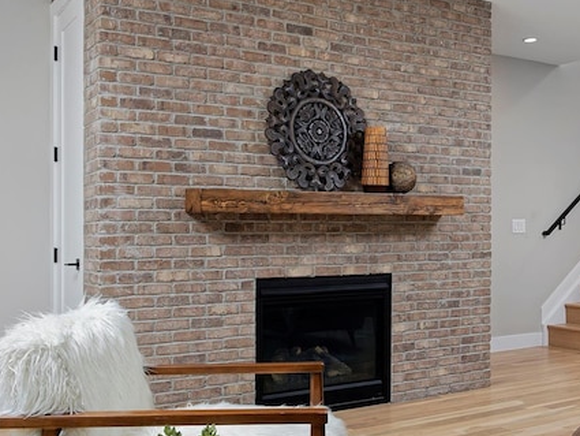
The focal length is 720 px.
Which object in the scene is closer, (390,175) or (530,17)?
(390,175)

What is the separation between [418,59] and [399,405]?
2236 millimetres

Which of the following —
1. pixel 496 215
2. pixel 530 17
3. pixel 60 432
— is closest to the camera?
pixel 60 432

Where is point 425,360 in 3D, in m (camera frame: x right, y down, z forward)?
(0.89, 0.94, 4.67)

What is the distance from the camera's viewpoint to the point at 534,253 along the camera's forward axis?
6.56m

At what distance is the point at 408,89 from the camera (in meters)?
4.65

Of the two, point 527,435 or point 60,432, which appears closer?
point 60,432

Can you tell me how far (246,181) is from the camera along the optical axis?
407 centimetres

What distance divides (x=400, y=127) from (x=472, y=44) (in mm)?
900

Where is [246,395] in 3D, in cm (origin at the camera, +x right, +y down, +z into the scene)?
(-25, 101, 408)

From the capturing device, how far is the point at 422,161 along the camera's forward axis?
15.4 feet

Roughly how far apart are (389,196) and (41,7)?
2.45 m

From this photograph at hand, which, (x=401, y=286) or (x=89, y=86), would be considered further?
(x=401, y=286)

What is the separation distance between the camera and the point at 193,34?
3.93m

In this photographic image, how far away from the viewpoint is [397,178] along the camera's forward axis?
4.38 m

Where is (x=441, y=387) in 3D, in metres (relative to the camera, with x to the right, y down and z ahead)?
(1.02, 1.14, 4.73)

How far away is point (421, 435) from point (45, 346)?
2.35 meters

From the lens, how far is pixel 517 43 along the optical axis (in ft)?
19.6

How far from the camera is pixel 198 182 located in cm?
394

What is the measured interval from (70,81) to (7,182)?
2.50ft

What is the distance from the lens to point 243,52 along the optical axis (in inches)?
161

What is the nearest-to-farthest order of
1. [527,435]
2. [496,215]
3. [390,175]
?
[527,435]
[390,175]
[496,215]

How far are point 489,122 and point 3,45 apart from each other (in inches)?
126
